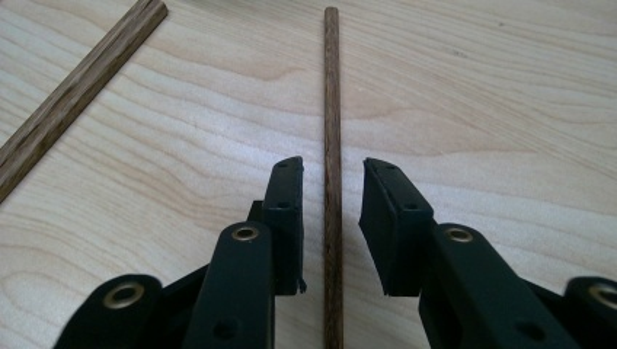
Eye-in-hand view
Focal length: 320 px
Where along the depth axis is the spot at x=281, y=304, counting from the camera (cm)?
about 11.0 cm
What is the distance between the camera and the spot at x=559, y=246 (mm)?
about 120 mm
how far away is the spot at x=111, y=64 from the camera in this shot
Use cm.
about 14.5 cm
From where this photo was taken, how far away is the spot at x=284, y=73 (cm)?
about 15.0 cm
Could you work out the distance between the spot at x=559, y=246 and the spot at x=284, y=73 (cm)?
about 13.5 cm
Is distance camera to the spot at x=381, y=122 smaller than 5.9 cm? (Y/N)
N
